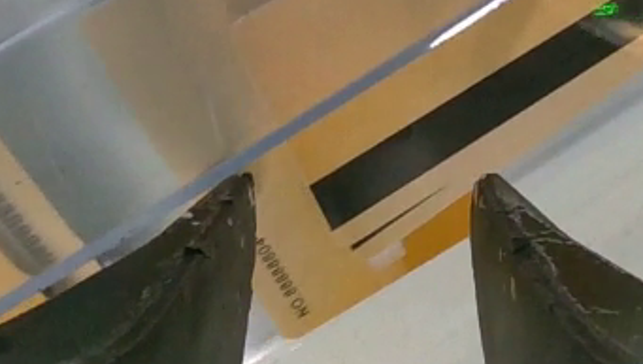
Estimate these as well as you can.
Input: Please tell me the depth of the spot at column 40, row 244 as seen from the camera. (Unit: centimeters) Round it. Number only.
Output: 14
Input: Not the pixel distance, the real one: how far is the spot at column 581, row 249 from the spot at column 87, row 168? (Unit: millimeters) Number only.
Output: 86
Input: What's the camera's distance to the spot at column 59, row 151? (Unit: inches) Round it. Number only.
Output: 6
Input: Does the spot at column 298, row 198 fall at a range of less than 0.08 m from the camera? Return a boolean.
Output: False
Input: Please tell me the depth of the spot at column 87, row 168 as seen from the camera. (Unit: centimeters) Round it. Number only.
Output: 15
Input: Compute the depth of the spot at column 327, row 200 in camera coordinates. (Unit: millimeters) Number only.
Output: 160
